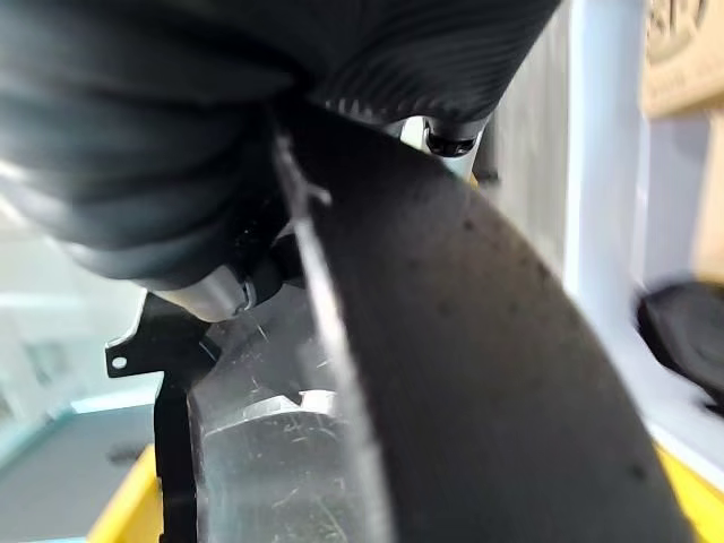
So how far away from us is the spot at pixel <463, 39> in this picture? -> 2.4 in.
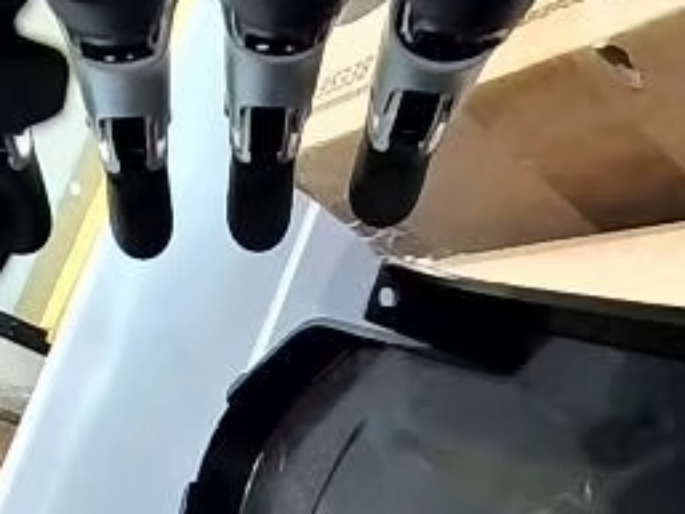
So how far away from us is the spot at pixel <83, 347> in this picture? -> 11.6 in.
